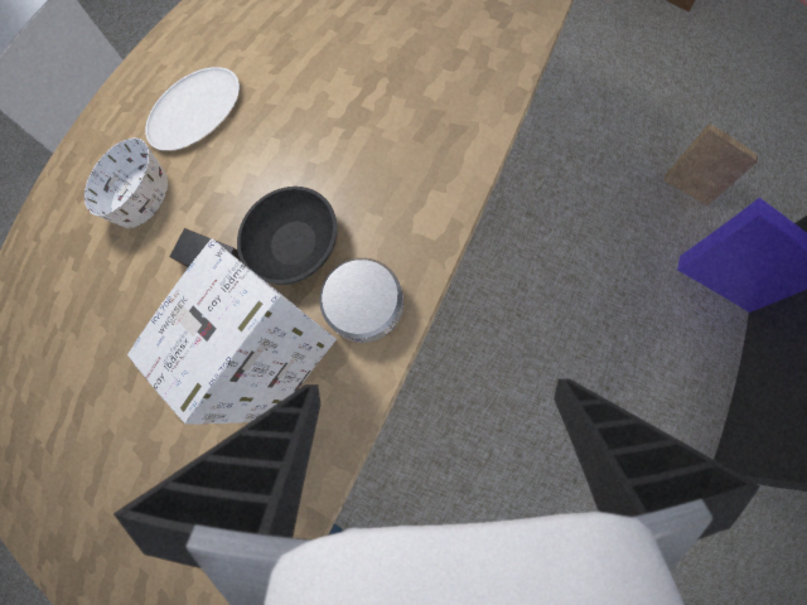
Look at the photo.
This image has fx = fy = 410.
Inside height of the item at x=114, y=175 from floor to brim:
0.056 meters
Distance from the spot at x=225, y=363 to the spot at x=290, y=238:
0.238 meters
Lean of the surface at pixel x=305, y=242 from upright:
90°
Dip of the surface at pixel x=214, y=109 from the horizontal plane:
0°
